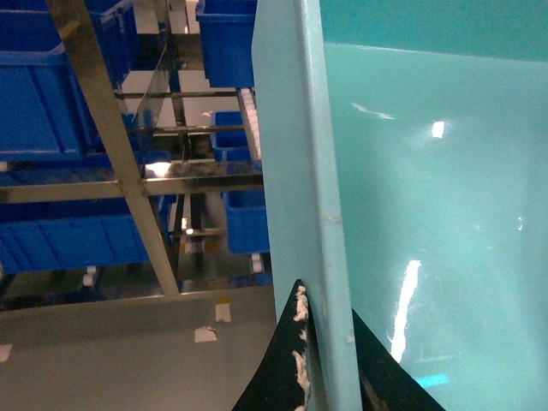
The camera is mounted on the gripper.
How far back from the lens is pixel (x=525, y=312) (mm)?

192

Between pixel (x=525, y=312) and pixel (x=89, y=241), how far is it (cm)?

87.1

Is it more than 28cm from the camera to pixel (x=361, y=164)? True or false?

False

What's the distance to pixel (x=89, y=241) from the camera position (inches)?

32.5

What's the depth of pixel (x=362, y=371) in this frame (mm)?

65

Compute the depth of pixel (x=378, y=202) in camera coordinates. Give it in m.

0.178

